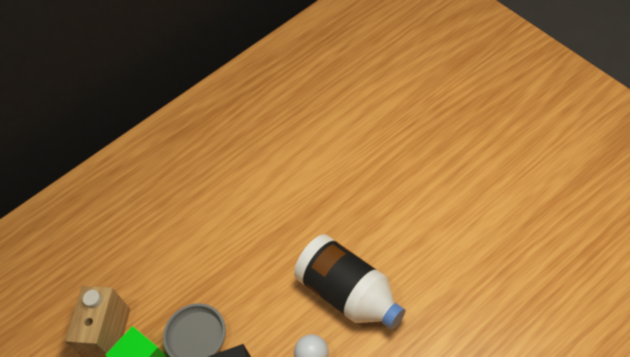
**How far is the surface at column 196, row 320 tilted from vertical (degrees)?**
90°.

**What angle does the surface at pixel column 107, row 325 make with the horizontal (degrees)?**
90°.

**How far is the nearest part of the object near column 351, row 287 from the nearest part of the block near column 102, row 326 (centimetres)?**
22.9cm.

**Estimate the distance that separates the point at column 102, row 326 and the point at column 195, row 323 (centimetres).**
11.8cm.

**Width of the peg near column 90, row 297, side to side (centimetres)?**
2.1cm.

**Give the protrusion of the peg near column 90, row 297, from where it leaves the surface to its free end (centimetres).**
1.0cm.

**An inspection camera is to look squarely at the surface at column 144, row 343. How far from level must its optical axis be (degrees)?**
90°.

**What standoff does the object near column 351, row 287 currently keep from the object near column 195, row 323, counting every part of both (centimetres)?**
10.6cm.

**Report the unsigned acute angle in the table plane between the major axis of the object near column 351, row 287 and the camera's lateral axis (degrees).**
41°.

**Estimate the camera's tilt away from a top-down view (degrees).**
34°.

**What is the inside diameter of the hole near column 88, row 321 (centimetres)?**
1.1cm.

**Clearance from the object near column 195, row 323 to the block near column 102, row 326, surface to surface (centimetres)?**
6.0cm.

